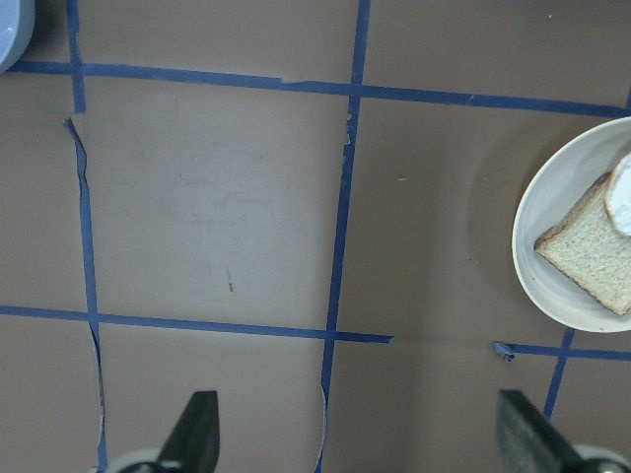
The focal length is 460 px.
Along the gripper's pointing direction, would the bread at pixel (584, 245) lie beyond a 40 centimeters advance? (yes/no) no
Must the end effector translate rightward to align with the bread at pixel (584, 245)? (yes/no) yes
